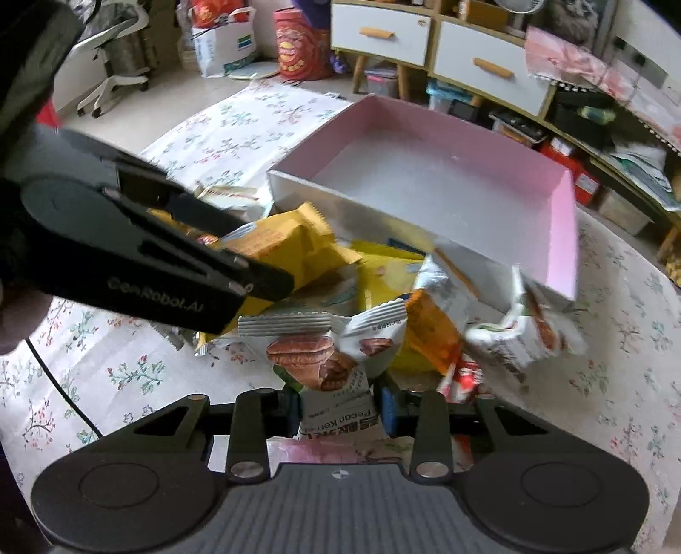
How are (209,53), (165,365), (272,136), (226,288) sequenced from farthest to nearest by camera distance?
(209,53)
(272,136)
(165,365)
(226,288)

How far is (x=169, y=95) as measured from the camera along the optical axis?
119.4 centimetres

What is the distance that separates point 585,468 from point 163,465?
8.8cm

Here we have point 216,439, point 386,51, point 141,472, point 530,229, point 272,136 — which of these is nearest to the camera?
point 141,472

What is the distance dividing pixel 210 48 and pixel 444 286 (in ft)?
5.508

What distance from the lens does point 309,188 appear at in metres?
0.226

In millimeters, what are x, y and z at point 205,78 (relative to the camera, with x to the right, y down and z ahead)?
(-732, -1193, 1264)

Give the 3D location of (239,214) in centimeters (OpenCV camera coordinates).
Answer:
(-8.5, -7.2, 24.8)

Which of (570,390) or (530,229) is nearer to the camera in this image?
(570,390)

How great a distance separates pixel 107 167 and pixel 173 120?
130.8cm

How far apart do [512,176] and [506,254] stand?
12.7 centimetres

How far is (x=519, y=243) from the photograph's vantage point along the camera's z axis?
25.9 centimetres

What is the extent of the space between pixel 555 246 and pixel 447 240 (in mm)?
138

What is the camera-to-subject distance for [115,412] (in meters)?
0.176

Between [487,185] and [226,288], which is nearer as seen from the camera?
[226,288]

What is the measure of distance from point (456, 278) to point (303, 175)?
170 millimetres

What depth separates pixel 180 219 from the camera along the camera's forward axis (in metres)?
0.163

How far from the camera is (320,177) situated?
0.297 m

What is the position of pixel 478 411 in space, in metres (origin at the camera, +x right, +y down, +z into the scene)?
(0.039, 0.031, 0.081)

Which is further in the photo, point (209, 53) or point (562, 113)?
point (209, 53)

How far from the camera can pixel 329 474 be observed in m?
0.055

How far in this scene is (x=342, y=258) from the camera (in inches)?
7.41

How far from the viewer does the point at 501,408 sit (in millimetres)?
80
